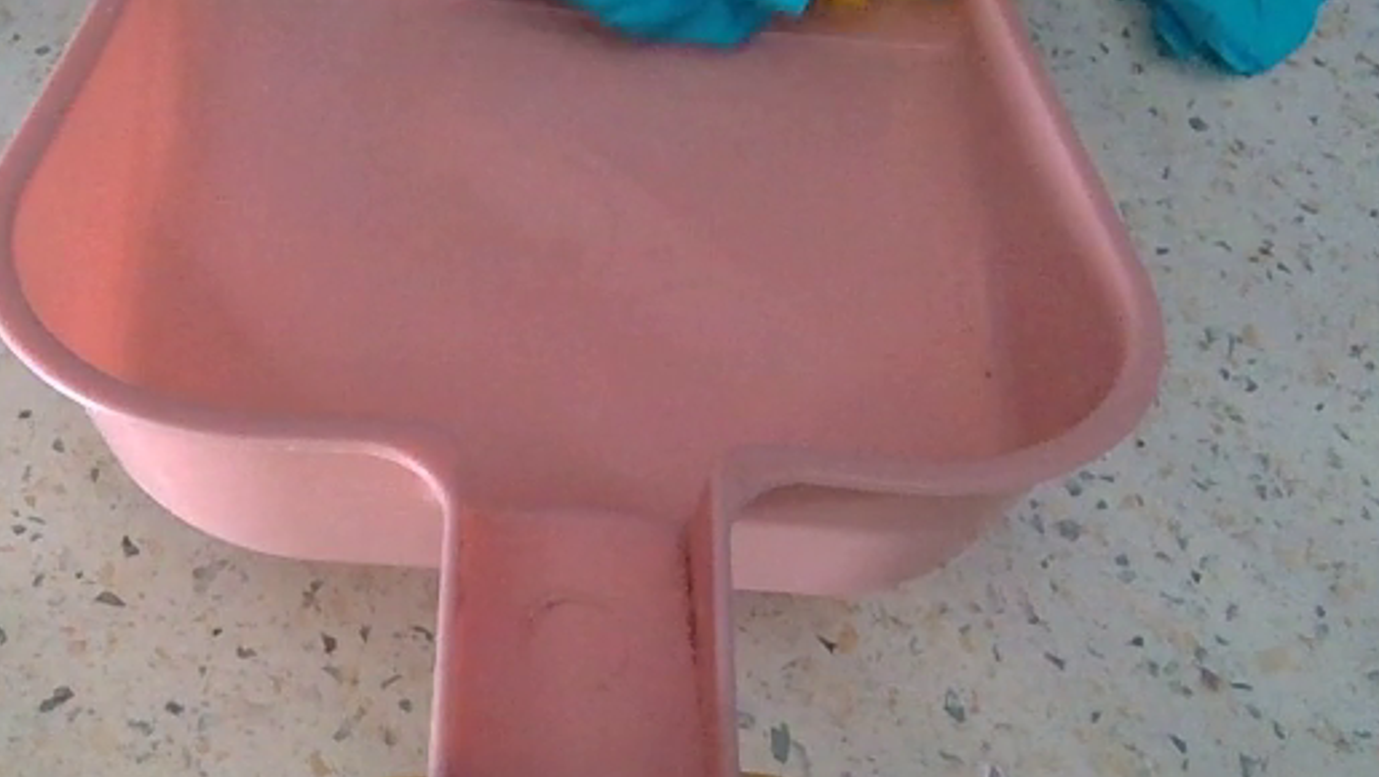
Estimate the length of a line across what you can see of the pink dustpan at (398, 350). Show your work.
Physical size: about 10.6 cm
Edge pixels: (22, 130), (806, 588)
Apparent size = sqrt((806 - 22)^2 + (588 - 130)^2) = 908 px
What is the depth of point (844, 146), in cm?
17.8
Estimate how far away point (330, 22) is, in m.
0.175
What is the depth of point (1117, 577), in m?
0.159
